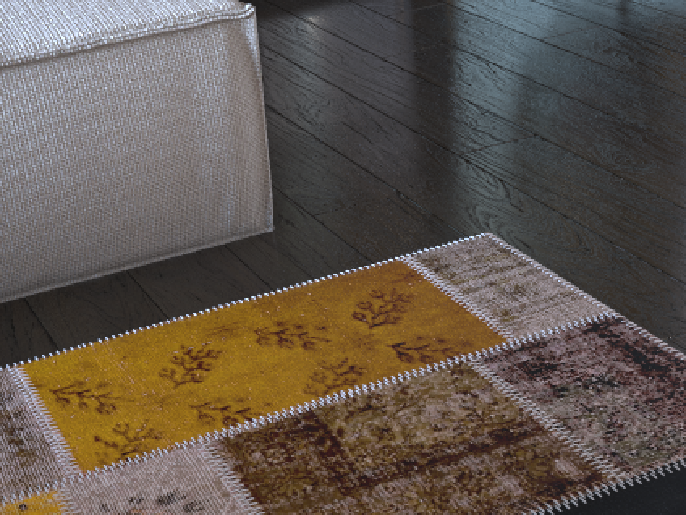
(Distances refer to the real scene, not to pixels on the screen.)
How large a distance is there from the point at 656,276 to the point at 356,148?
0.66 metres

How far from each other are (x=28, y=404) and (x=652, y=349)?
2.41 feet

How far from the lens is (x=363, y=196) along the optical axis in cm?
220

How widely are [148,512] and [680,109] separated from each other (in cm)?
134

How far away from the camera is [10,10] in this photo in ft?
6.34

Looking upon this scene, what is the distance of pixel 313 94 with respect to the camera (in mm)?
2666

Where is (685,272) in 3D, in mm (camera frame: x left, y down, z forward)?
(-443, 19, 1896)

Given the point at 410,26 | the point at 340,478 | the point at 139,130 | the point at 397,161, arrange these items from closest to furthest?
the point at 340,478
the point at 139,130
the point at 397,161
the point at 410,26

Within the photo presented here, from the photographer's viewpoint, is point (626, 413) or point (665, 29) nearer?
point (626, 413)

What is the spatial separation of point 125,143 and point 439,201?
1.66ft

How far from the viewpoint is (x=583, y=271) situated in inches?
75.6

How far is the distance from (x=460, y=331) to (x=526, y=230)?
325 mm

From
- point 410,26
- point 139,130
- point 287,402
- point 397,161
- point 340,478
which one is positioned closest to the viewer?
point 340,478

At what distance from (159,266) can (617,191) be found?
69cm

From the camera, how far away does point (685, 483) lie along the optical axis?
1.46 meters

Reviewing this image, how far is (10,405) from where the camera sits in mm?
1684

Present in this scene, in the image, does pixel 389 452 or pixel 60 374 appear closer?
pixel 389 452

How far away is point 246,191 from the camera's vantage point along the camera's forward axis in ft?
6.74

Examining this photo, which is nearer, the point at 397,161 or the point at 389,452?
the point at 389,452

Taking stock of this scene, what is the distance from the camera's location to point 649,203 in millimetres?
2105

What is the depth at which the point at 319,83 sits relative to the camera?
2724 millimetres

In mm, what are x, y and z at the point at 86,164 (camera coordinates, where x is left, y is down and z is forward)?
(344, -125, 1905)

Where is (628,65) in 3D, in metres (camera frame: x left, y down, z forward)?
(-0.53, -0.36, 2.68)
